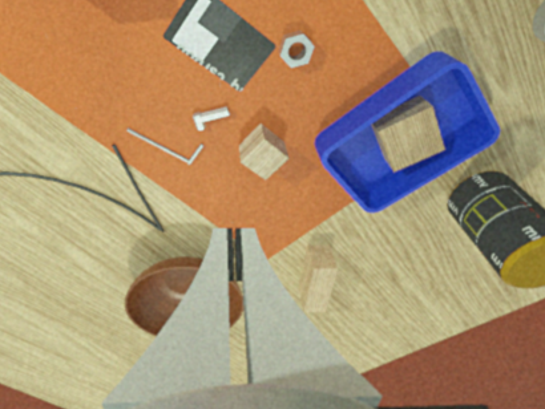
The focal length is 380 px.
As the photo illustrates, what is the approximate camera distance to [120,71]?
31.7 cm

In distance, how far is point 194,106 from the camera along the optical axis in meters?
0.35

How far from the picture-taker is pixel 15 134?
0.34 metres

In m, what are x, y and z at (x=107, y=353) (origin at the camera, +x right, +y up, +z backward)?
(-0.267, -0.236, -0.596)

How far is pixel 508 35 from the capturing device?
13.76 inches

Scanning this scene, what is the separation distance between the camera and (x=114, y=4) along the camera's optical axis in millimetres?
283

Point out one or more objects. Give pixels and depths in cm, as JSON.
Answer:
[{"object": "card", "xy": [218, 37], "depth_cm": 31.1}, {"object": "hex key", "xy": [209, 116], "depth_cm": 34.9}, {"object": "block", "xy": [263, 152], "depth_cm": 35.4}, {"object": "nut", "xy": [302, 56], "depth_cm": 32.4}, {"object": "tray", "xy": [364, 150], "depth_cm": 40.5}]

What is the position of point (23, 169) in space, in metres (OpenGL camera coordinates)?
(-0.263, 0.037, -0.367)

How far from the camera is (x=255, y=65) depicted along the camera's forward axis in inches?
13.06

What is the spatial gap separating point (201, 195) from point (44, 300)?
0.28 m

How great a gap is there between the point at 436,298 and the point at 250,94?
0.43 metres

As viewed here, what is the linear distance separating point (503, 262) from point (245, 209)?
260mm

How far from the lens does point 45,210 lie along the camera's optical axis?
40.4 centimetres

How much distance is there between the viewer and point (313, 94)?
14.14 inches
